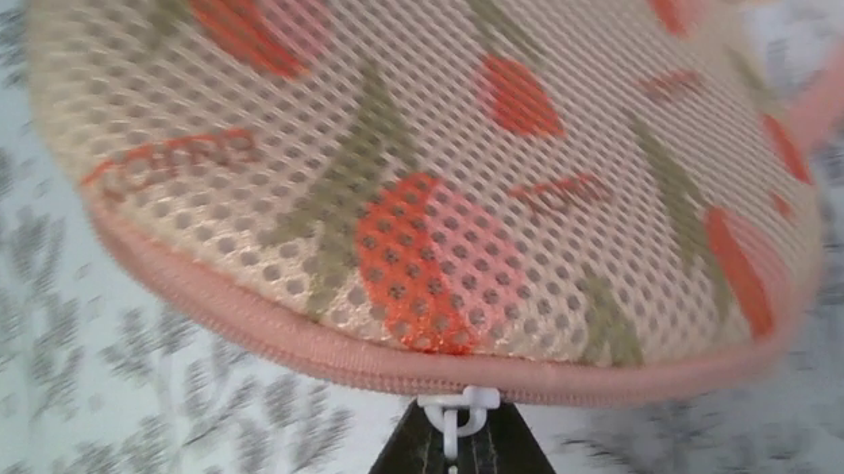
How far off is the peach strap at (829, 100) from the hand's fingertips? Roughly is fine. Approximately 18 cm.
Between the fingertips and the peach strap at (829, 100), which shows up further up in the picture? The peach strap at (829, 100).
